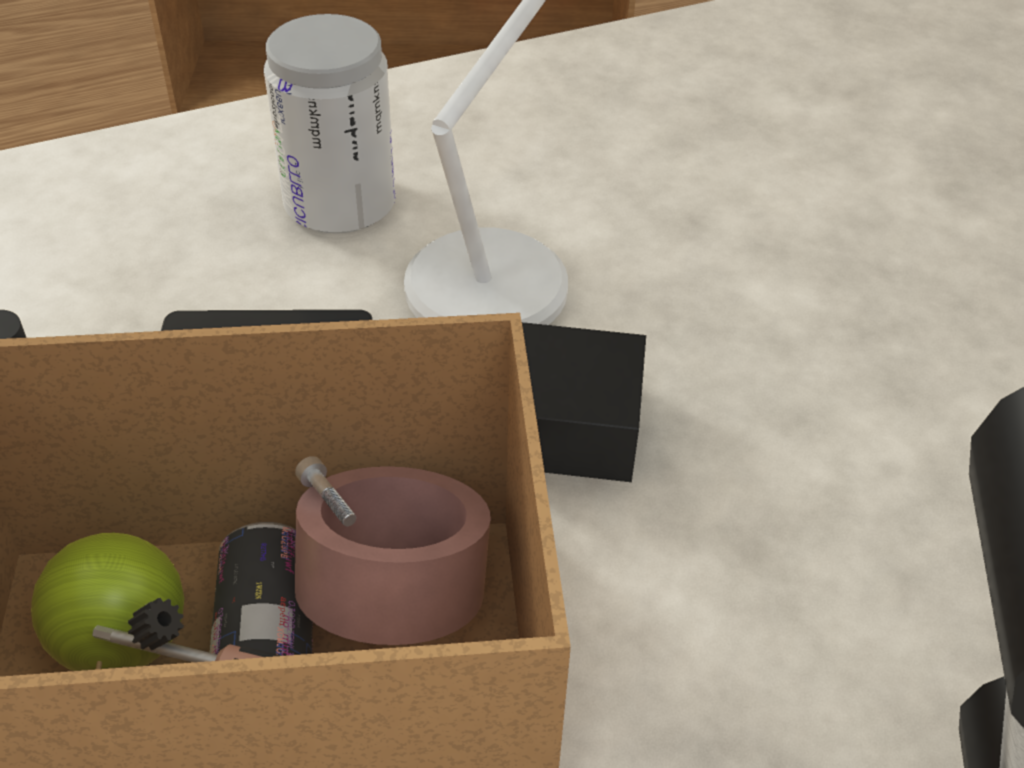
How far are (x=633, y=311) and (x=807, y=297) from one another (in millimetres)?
132

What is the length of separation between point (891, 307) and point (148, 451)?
1.764 feet

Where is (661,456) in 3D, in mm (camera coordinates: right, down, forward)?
(97, 47, 778)

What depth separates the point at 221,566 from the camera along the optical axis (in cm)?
65.6

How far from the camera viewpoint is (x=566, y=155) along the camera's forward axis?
1.014m

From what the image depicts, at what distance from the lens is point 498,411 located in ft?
2.172

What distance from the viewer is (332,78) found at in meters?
0.836

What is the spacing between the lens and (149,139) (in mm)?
1019

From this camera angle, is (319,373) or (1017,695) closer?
(1017,695)

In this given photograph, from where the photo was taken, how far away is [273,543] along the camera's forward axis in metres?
0.655

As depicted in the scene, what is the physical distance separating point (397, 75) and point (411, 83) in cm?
1.9

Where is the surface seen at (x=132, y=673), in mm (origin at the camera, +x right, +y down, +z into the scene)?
(-148, 113, 467)

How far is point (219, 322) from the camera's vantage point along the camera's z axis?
2.781 feet

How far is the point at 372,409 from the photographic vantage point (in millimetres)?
651

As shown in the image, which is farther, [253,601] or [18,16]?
[18,16]

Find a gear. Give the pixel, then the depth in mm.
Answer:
(155, 624), 577 mm

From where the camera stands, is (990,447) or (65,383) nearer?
(990,447)

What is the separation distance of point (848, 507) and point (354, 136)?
0.431 m
